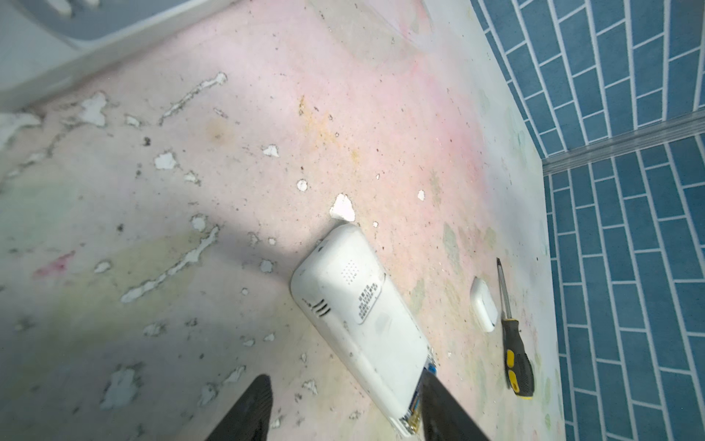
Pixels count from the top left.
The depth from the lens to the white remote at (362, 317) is 14.0 cm.
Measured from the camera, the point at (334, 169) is 16.0 cm away.
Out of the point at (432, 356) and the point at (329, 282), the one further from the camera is the point at (432, 356).
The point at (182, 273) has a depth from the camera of 9.9 cm.
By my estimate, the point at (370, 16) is 21.2 cm from the camera.
